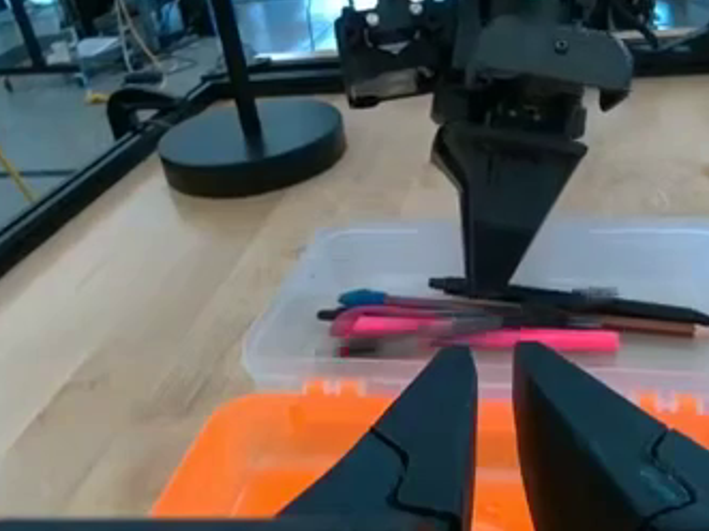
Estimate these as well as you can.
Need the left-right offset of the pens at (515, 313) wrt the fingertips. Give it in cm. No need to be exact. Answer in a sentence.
Lining my fingers up with the pens at (515, 313) takes a sideways move of 4 centimetres to the right.

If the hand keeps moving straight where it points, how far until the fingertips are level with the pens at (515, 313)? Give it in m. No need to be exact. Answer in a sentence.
Looking down the gripper's axis, the fingertips are behind the pens at (515, 313) by 0.22 metres.

